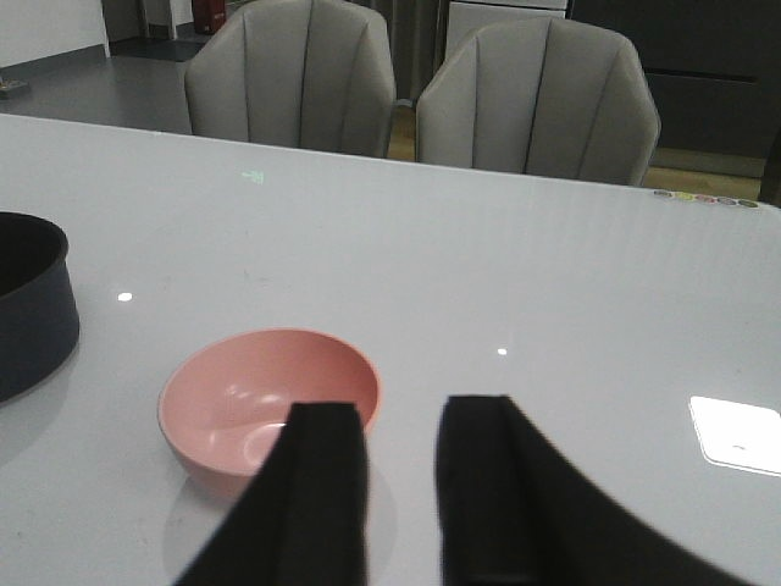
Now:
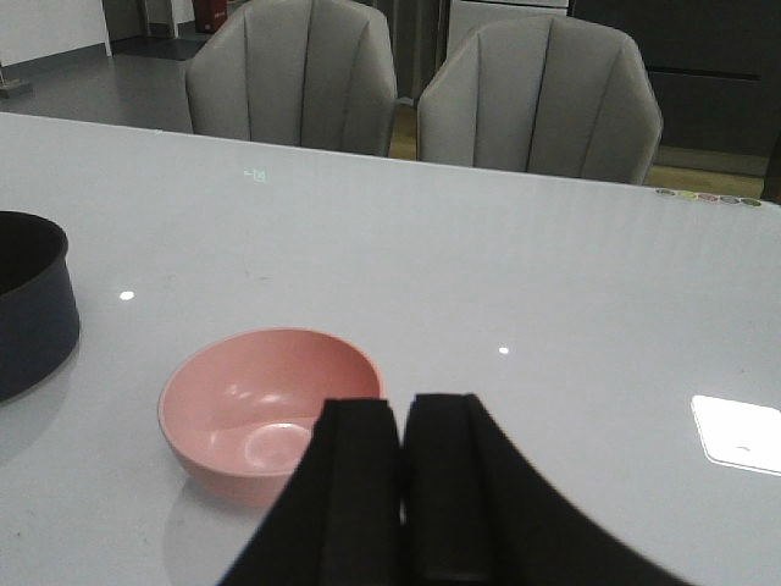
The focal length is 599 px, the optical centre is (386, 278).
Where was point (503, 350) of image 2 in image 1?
[501, 352]
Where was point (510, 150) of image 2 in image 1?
[509, 152]
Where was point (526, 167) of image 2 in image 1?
[524, 169]
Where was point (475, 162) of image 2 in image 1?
[474, 164]
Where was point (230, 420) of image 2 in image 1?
[229, 420]
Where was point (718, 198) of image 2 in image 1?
[715, 199]
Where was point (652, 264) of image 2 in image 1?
[649, 265]
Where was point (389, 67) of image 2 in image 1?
[388, 69]
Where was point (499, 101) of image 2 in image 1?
[498, 103]
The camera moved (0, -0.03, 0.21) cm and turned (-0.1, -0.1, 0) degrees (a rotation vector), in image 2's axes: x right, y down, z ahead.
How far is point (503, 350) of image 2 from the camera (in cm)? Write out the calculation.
Same point in image 1: (501, 352)
Lens distortion: small
Without the rotation = (501, 352) rotated by (0.1, 0.1, 0) degrees = (502, 351)
Shift in x = 502 - 503 = -1 px, too small to triangulate
Depth ~ 52.0 cm
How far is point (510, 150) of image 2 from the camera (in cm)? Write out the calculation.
Same point in image 1: (509, 152)
Lens distortion: small
Without the rotation = (509, 152) rotated by (0.1, 0.1, 0) degrees = (510, 151)
Shift in y = 151 - 150 = 1 px, too small to triangulate
Depth ~ 130.3 cm
